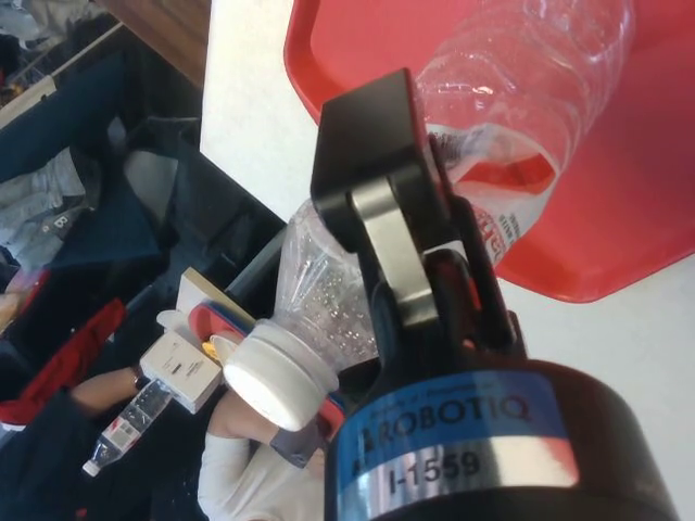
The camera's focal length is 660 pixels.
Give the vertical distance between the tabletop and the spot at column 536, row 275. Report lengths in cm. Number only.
1.7

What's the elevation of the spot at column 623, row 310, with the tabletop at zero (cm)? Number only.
0.0

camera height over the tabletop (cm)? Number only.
27.8

